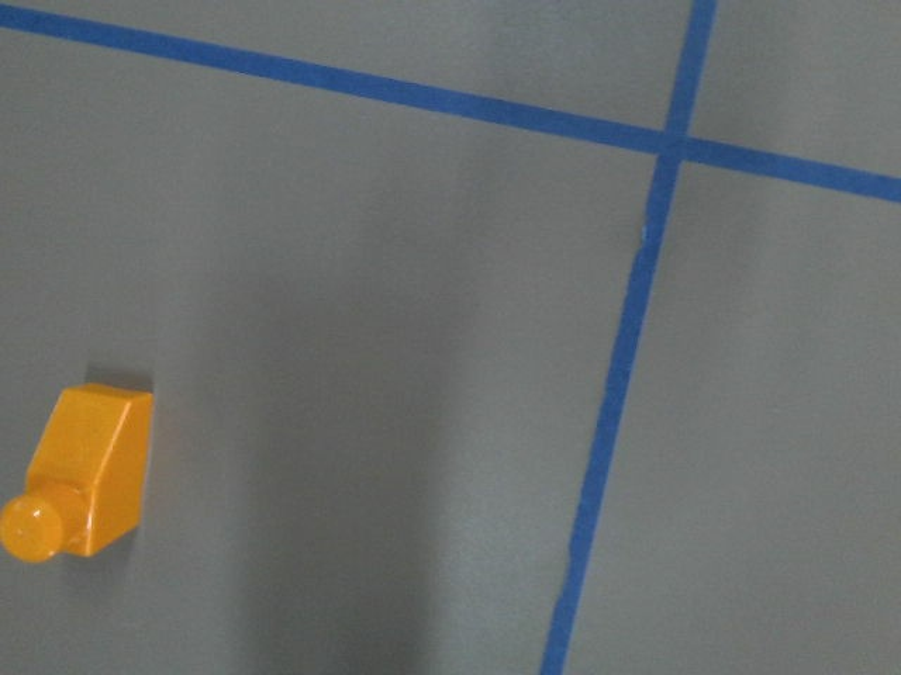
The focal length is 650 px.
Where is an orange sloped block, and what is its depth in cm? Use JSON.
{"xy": [79, 502], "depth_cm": 26.3}
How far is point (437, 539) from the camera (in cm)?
29.5
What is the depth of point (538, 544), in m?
0.292
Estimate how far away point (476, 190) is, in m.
0.282
